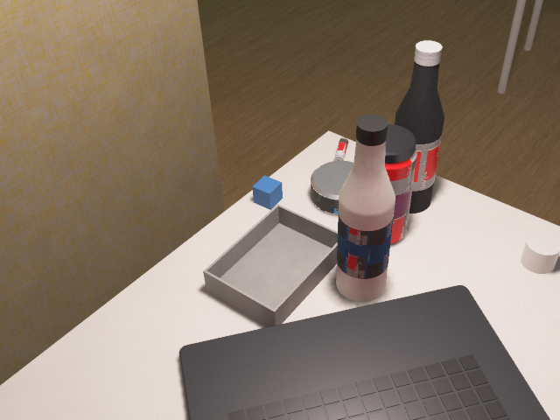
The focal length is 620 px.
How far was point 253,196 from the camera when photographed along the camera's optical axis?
2.843ft

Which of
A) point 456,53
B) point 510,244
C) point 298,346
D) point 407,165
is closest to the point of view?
point 298,346

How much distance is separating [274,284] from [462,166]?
140.1 centimetres

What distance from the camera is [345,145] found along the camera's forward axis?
947 millimetres

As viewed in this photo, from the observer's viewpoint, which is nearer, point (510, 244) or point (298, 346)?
point (298, 346)

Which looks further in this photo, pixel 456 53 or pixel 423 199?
pixel 456 53

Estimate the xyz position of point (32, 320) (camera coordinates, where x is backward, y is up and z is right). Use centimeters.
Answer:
(-105.5, -18.8, -42.0)

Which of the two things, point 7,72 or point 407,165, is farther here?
point 7,72

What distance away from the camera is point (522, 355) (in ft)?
2.193

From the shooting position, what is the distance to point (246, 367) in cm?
65.7

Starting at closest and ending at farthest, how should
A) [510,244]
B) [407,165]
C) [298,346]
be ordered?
[298,346] → [407,165] → [510,244]

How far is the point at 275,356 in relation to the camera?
2.183 ft

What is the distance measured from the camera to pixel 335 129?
7.169 ft

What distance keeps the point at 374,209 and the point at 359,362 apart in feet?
0.535

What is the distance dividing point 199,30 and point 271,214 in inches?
17.39

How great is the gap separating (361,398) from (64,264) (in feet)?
2.082

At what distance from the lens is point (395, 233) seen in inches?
30.85

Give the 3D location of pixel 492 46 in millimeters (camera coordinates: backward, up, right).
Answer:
(-2599, 682, 887)

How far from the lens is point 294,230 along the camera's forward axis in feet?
2.704

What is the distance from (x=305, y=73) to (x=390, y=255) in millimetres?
1804

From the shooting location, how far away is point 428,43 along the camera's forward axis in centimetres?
72.0

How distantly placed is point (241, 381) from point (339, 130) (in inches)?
63.83

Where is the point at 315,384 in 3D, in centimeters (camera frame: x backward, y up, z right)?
(-63.8, -17.9, 3.6)
